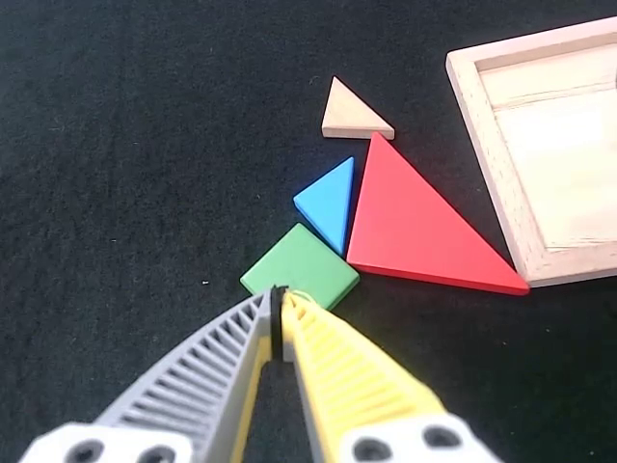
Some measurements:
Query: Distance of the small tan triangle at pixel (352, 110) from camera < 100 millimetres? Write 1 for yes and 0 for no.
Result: 0
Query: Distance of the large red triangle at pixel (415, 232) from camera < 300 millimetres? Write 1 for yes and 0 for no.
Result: 1
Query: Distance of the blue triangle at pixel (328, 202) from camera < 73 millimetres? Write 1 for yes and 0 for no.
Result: 0
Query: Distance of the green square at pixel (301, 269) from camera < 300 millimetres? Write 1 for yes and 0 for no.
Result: 1
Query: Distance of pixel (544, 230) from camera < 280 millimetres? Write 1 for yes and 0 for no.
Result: 1
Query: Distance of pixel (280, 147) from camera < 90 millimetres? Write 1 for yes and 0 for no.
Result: 0
